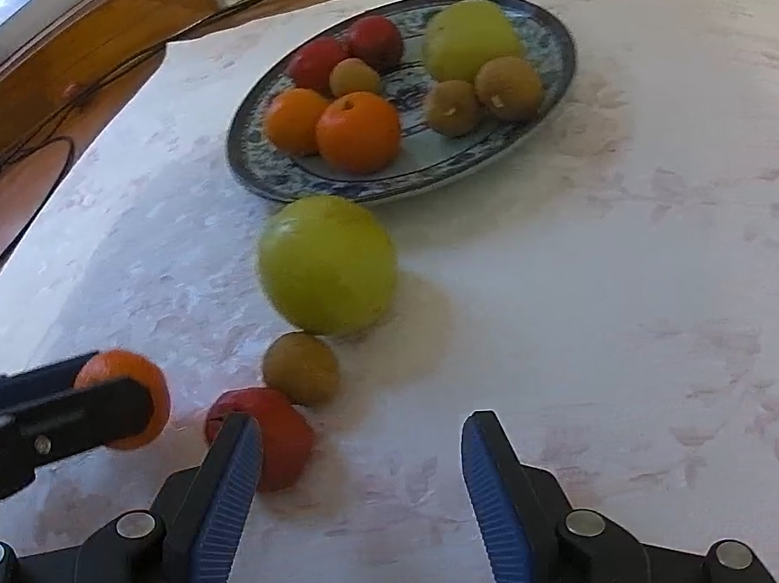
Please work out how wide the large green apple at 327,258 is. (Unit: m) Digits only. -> 0.043
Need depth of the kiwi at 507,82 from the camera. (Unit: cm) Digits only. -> 18.5
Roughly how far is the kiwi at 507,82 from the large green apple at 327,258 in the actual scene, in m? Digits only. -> 0.102
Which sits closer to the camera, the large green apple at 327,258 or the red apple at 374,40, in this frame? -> large green apple
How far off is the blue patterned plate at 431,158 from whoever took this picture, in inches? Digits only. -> 8.3
